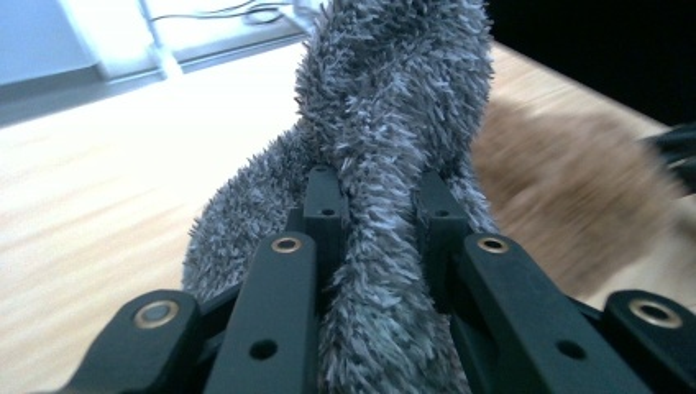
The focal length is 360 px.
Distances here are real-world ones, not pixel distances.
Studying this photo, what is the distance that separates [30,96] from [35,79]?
7.4cm

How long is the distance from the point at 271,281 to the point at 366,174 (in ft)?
0.136

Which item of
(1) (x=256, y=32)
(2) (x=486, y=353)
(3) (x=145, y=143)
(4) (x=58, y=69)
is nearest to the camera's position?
(2) (x=486, y=353)

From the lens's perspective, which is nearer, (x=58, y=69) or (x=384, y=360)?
(x=384, y=360)

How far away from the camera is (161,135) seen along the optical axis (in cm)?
35.7

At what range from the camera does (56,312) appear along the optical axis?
23.6 cm

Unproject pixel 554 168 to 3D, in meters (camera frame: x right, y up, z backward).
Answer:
(0.208, 0.028, -0.355)

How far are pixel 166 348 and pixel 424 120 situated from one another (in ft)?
0.267

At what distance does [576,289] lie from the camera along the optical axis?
10.46 inches

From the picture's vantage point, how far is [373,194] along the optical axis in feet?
0.300

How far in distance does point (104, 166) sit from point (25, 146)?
0.087 m

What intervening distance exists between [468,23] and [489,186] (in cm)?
25.6

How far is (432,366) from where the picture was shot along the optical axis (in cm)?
7.4

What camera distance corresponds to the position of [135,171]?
323 millimetres

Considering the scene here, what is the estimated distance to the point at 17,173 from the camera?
0.315 meters

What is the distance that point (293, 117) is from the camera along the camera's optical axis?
1.271ft

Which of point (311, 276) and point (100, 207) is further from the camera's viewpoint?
point (100, 207)

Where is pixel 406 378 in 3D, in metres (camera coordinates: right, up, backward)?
(0.012, -0.037, -0.071)

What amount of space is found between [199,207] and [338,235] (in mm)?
249

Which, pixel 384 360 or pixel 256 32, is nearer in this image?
pixel 384 360

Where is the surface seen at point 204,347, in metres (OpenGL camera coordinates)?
(-0.025, -0.027, -0.063)

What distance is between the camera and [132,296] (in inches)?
9.67

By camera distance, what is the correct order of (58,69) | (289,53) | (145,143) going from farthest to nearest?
(58,69)
(289,53)
(145,143)
